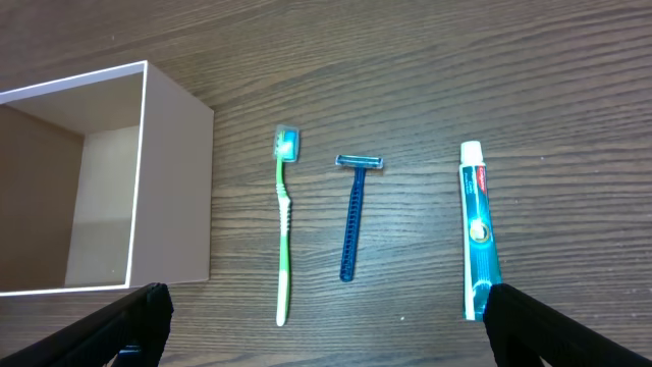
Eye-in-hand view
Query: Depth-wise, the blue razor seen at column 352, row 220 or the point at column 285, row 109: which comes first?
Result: the blue razor seen at column 352, row 220
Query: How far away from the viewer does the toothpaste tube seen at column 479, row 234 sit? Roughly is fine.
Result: 26 centimetres
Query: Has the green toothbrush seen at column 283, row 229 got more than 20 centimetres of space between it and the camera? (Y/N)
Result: Y
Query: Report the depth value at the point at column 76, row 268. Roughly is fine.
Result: 37 centimetres
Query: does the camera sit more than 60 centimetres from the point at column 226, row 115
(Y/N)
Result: N
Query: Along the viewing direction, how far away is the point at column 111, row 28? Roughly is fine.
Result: 45 centimetres
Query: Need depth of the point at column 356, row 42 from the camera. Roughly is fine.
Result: 35 centimetres
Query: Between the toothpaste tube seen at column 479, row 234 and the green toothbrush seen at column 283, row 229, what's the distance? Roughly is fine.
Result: 17 centimetres
